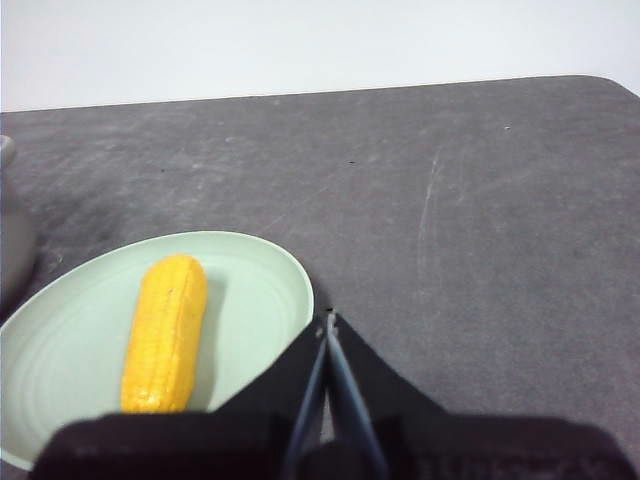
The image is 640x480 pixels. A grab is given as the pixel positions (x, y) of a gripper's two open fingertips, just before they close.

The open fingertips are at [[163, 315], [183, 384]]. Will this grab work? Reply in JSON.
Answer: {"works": false, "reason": "too_narrow"}

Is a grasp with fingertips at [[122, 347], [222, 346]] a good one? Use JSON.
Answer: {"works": true}

